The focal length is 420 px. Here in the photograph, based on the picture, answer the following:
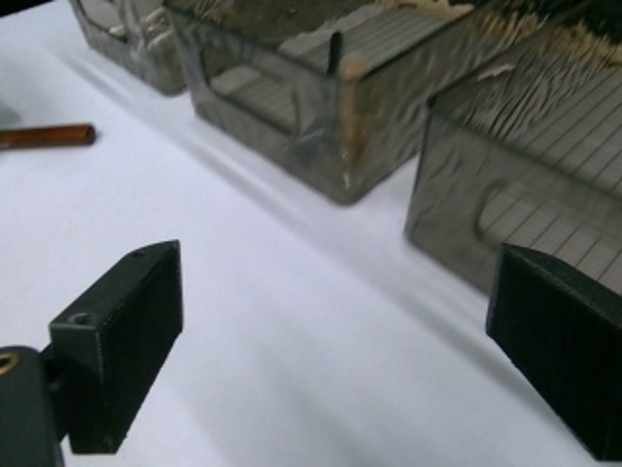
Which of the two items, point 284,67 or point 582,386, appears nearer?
point 582,386

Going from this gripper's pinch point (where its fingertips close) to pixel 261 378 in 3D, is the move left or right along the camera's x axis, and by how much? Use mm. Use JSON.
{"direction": "left", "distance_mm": 24}

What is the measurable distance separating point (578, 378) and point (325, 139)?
0.526 ft

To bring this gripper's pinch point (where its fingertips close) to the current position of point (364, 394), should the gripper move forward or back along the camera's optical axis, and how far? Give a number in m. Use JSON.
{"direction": "forward", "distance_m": 0.054}

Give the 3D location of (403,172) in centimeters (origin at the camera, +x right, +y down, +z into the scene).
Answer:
(5.4, -3.6, 25.1)

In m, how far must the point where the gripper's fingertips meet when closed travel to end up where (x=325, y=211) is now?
0.121

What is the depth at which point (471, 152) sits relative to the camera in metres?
0.158

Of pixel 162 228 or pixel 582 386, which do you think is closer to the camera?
pixel 582 386

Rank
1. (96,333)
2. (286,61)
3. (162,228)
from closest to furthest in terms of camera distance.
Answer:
(96,333) → (286,61) → (162,228)

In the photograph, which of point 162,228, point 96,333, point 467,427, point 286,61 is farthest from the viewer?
point 162,228

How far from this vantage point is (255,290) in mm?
201

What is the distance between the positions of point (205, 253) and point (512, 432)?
155 millimetres

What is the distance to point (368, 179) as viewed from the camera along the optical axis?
0.232 meters

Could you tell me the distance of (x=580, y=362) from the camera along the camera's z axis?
0.074m

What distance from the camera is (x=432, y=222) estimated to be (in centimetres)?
19.4

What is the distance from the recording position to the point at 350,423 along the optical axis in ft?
0.523

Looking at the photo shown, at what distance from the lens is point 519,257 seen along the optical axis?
89mm

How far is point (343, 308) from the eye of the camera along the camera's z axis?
0.192 meters

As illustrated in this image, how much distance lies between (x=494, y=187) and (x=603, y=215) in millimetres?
35

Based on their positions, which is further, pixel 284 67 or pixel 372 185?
pixel 372 185

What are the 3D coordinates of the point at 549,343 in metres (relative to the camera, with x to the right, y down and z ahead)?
(0.045, 0.021, 0.081)

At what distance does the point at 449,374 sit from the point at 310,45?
290mm

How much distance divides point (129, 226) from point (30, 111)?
173mm

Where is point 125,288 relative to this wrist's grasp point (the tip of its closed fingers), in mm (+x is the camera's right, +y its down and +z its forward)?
(-36, 3, -40)

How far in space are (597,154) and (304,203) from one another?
17.5 centimetres

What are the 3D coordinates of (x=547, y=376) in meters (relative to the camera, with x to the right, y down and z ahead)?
(0.045, 0.027, 0.082)

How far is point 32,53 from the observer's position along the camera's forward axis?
389mm
